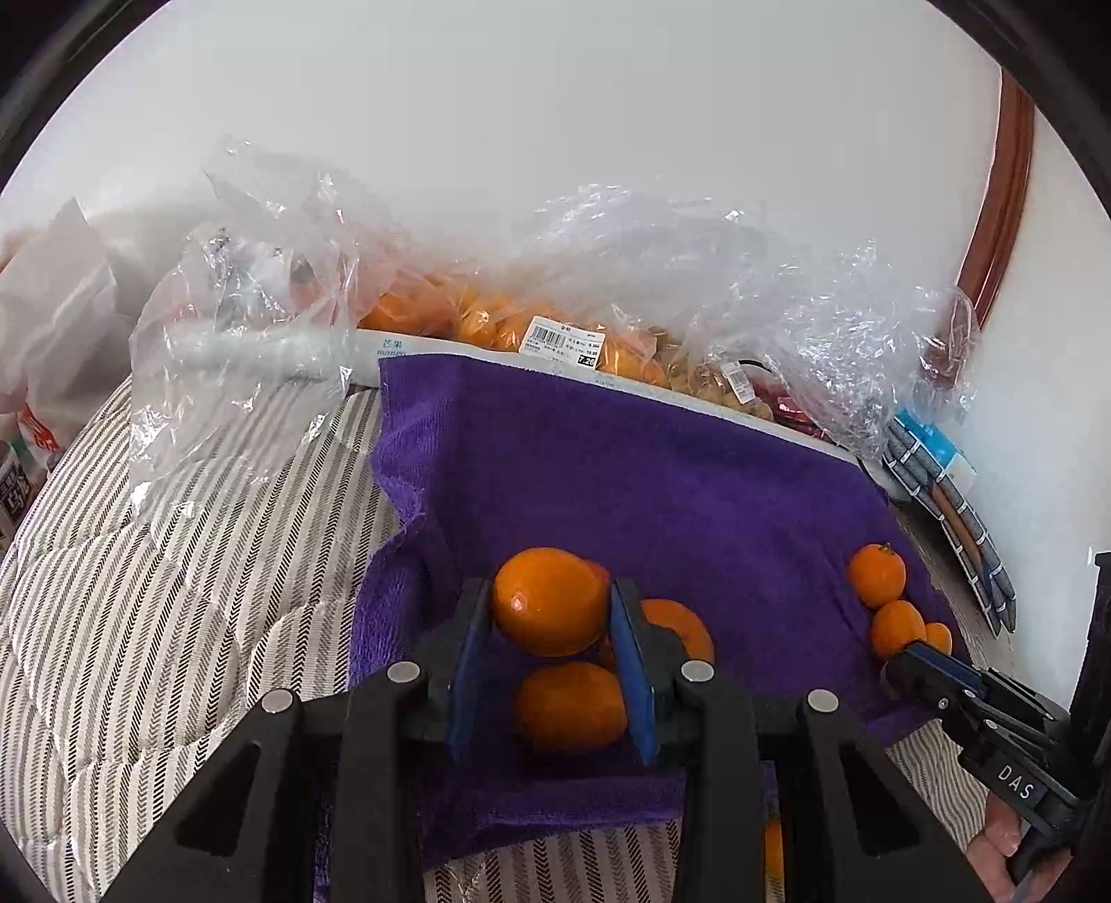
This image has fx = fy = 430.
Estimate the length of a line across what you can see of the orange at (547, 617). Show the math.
Actual span ≈ 3.0 cm
Edge pixels: (543, 655), (556, 549)
Span in pixels = √((556 − 543)² + (655 − 549)²) = 107 px
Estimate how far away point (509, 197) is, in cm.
29.9
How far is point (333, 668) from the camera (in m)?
0.123
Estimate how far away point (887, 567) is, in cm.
19.7
